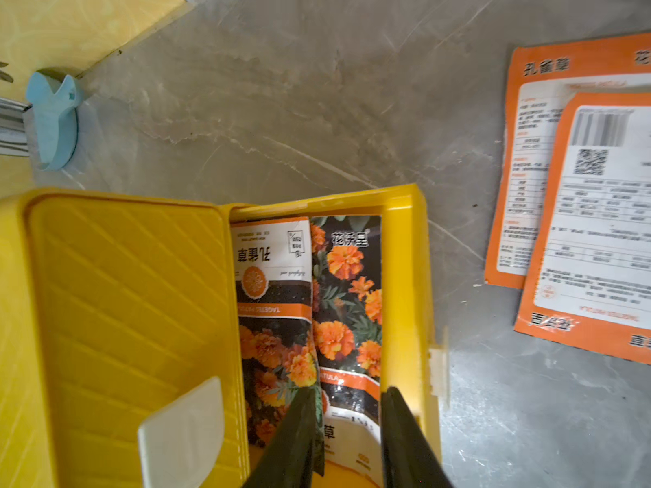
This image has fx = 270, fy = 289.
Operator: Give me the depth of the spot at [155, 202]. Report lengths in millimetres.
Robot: about 115 mm
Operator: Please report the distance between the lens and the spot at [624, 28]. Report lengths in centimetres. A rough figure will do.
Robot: about 18 cm
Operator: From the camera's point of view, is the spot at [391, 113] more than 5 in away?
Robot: yes
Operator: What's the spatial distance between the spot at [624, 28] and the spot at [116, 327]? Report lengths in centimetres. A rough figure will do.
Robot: about 34 cm
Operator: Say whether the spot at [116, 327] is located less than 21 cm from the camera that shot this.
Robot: yes
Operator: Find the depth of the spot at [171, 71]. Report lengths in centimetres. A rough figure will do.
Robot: about 37 cm
